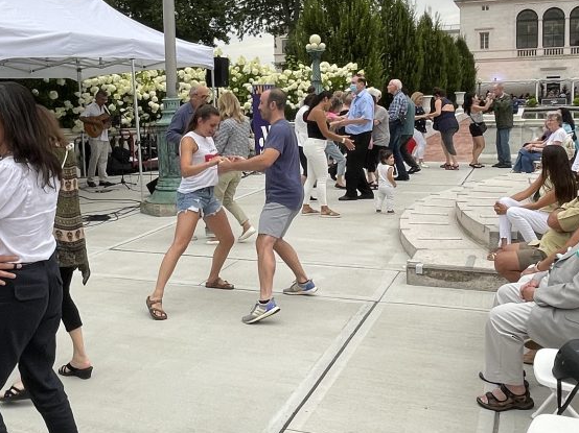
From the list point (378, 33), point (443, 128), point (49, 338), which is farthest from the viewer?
point (378, 33)

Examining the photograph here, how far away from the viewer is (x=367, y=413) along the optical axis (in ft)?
12.8

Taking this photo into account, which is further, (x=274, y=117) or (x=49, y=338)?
(x=274, y=117)

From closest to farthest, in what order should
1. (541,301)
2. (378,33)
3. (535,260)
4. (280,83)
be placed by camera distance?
(541,301) < (535,260) < (280,83) < (378,33)

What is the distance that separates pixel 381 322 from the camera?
17.6ft

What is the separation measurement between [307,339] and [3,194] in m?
3.04

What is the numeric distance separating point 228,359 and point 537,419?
7.51 ft

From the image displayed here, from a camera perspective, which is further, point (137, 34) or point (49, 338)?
point (137, 34)

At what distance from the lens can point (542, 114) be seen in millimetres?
32790

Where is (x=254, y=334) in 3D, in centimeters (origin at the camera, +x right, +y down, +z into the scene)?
(-26, 86, 514)

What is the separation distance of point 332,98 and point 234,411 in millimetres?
8053

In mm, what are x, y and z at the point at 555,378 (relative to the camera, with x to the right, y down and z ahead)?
(1138, 687, 3111)

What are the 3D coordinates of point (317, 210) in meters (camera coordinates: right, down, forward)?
(0.40, -0.11, 10.27)

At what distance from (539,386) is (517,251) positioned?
1.04m

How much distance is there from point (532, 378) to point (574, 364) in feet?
5.29

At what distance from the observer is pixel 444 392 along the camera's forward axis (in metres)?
4.17

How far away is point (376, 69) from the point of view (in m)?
25.1

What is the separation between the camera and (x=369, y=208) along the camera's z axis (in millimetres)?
10508

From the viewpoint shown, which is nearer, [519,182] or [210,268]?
[210,268]

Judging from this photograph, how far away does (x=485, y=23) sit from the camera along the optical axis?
66.0 metres

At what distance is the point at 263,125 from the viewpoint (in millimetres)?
15485

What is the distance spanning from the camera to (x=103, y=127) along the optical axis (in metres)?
12.8

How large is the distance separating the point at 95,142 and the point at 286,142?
8410 mm
